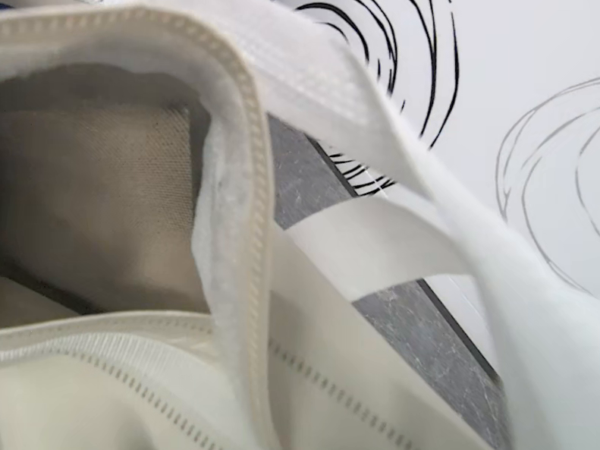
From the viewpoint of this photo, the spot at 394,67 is 55.3 cm away.
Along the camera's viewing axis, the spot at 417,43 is 53.4 cm out.
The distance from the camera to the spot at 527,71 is 49.6 cm.
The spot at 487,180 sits 54.7 cm from the camera.
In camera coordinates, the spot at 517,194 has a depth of 53.7 cm.
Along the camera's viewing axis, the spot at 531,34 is 48.5 cm out.
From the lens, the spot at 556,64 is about 48.4 cm away.
